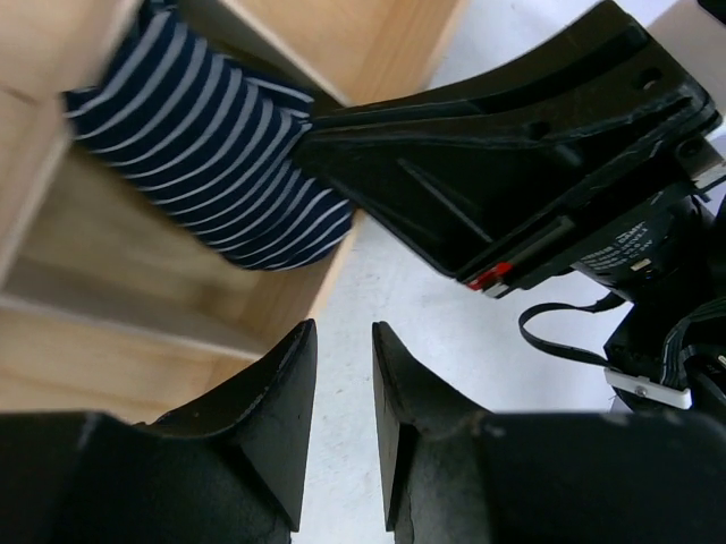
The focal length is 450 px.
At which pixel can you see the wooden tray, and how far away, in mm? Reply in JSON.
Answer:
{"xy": [102, 282], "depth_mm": 180}

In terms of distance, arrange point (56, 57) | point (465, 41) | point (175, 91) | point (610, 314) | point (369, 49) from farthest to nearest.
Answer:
1. point (610, 314)
2. point (465, 41)
3. point (369, 49)
4. point (56, 57)
5. point (175, 91)

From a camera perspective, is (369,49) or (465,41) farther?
(465,41)

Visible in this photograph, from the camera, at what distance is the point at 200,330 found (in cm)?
18.2

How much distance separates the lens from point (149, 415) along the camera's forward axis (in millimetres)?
211

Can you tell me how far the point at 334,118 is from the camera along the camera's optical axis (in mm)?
154

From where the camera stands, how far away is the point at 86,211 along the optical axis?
0.556ft

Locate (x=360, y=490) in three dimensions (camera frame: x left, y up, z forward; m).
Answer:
(0.000, -0.167, 0.348)

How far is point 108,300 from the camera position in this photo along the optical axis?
0.163 metres

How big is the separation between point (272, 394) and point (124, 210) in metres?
0.131

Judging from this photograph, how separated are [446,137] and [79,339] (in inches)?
6.47

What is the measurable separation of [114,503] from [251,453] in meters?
0.028

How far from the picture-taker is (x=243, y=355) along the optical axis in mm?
181

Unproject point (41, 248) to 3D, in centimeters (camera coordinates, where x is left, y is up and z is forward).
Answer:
(11.8, 1.1, 16.4)

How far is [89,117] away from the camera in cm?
12.4

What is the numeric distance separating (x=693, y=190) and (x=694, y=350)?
104mm

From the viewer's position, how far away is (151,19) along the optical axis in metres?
0.123

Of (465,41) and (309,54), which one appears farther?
(465,41)

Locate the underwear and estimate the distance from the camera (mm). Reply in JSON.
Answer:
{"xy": [214, 160], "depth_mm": 143}
